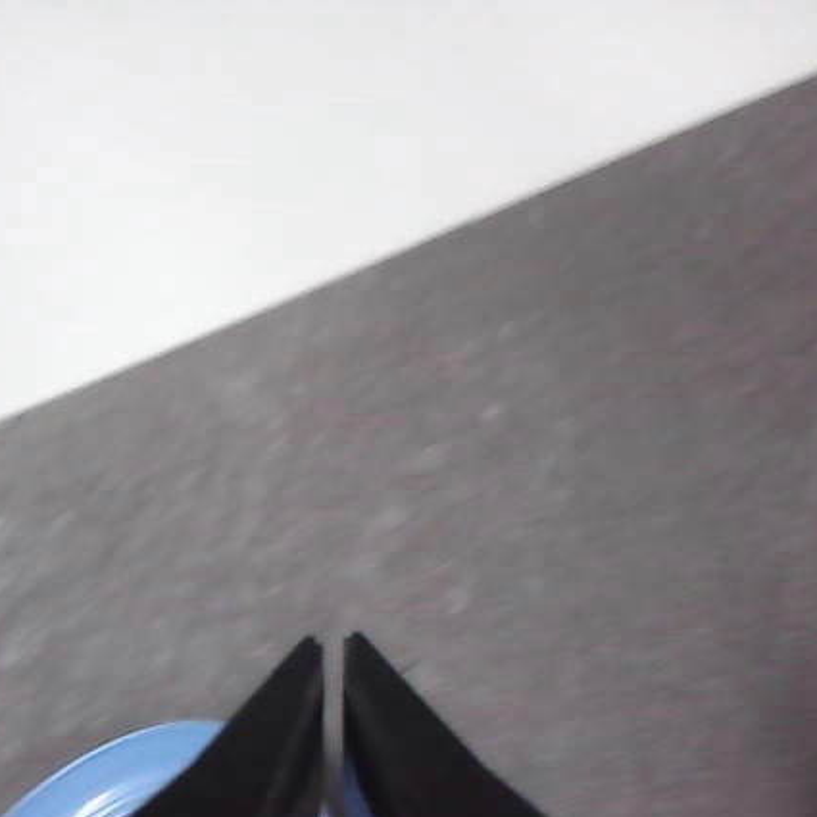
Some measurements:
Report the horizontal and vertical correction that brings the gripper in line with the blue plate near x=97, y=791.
Roughly 10.2 centimeters to the left and 20.4 centimeters down.

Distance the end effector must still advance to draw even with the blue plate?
20.0 centimeters more.

